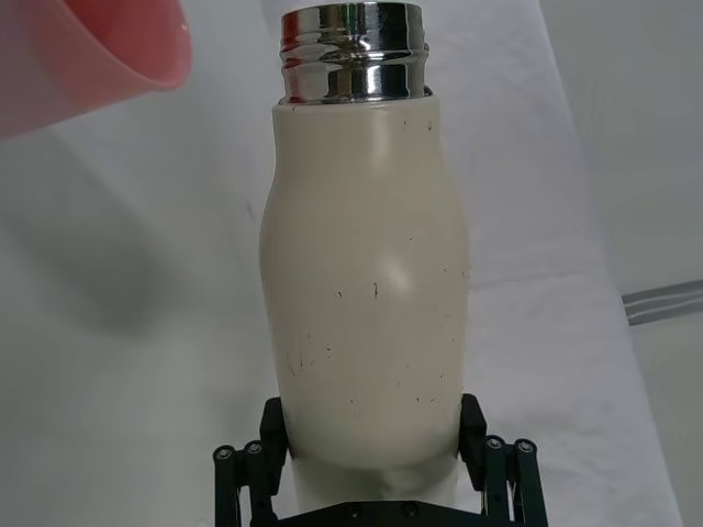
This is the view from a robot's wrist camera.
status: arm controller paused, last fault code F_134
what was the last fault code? the last fault code was F_134.
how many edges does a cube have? a cube has 12 edges.
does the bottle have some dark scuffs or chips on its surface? yes, there are several small dark marks on it.
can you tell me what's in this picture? a cream-coloured bottle with a shiny silver top sits between black gripper fingers over a white cloth, with part of a pink cup-like object in the corner.
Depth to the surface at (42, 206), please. 17.9 centimetres
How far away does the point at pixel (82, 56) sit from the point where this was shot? 11.6 centimetres
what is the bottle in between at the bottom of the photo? it's between the two black fingers of the gripper.
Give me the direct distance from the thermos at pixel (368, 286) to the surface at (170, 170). 20.3 centimetres
